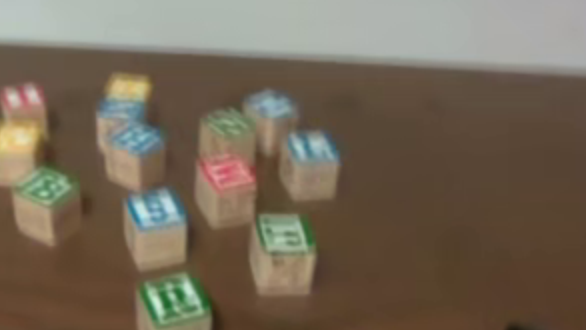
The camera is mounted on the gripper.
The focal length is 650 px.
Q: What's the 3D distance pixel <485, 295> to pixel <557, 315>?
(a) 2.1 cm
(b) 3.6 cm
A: b
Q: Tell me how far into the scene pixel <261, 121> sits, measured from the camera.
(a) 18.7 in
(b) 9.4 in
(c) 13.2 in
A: a
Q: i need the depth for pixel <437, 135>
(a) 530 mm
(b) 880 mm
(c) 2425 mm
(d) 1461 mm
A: a
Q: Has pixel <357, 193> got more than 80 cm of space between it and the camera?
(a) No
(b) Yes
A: a
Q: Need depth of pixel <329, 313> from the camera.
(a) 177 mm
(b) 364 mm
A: b
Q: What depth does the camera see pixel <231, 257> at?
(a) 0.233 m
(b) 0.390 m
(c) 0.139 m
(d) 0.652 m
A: b
